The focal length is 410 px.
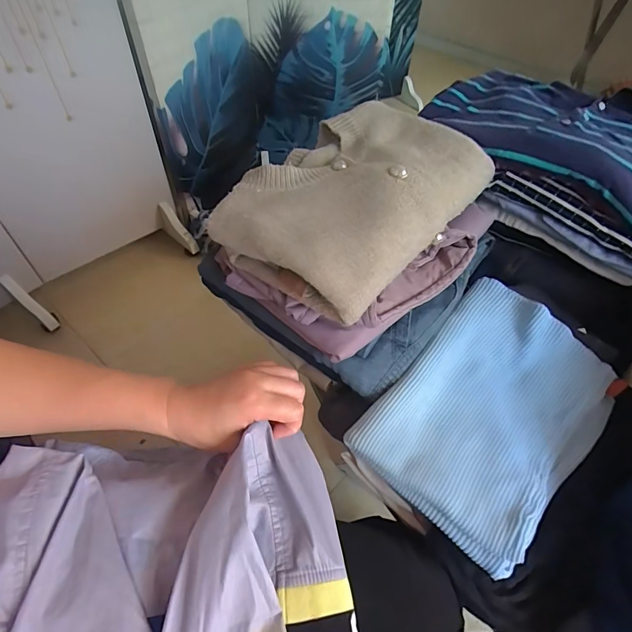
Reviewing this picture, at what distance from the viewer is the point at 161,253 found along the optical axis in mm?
1209

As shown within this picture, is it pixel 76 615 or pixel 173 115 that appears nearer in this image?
pixel 76 615

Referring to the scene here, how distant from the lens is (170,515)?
327 millimetres

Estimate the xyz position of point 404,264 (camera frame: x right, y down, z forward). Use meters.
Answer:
(0.080, -0.047, 0.367)

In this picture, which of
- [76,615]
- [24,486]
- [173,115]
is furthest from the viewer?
[173,115]

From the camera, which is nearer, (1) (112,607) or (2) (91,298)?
(1) (112,607)

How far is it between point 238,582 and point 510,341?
1.169 feet

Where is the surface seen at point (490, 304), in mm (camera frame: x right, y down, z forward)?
(200, -14, 466)

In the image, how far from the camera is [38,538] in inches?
11.45

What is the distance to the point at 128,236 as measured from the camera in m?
1.270

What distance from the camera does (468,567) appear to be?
330 millimetres

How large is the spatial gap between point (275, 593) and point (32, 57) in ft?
3.355

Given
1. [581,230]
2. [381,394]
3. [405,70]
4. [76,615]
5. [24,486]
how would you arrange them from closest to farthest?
[76,615] → [24,486] → [381,394] → [581,230] → [405,70]

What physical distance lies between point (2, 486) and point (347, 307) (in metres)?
0.304

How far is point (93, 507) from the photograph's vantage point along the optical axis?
1.062ft

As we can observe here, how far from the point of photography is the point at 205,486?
0.347 meters

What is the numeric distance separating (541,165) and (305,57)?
41.46 inches

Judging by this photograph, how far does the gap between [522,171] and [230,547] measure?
1.541 feet

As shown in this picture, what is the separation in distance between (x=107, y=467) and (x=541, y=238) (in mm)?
533

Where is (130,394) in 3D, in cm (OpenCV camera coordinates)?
(-15.7, 6.6, 34.4)

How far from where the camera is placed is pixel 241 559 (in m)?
0.281

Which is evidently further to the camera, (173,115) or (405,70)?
(405,70)

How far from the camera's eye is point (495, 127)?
46.8 centimetres
